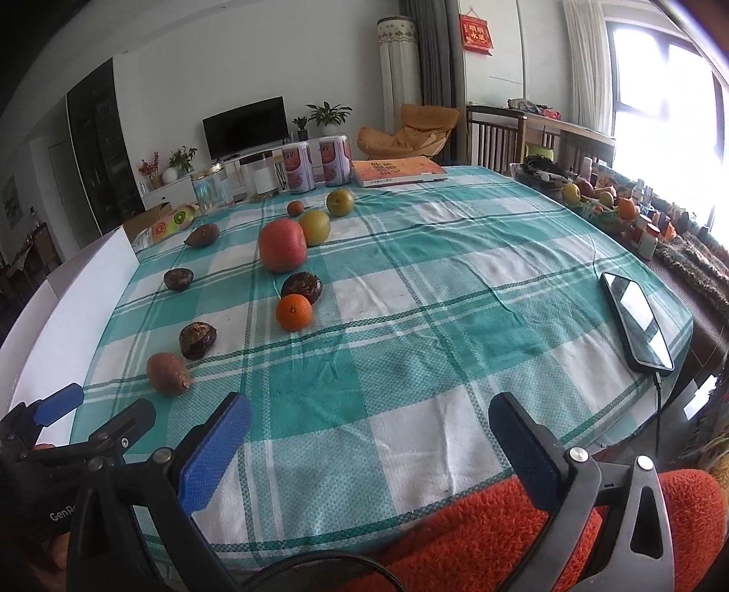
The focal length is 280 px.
Depth reading at the spot at pixel [267, 125]?
Options: 1.084 meters | 2.241 meters
2.241 meters
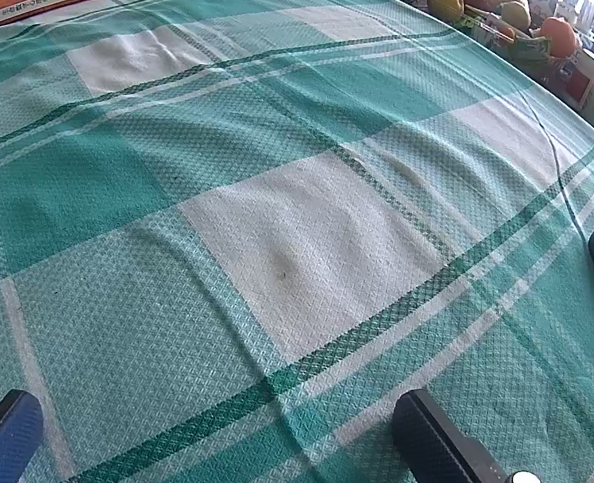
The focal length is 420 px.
Depth reading at the spot at pixel [340, 307]?
Options: 0.221 meters | 0.081 meters | 0.134 meters | 0.366 meters
0.134 meters
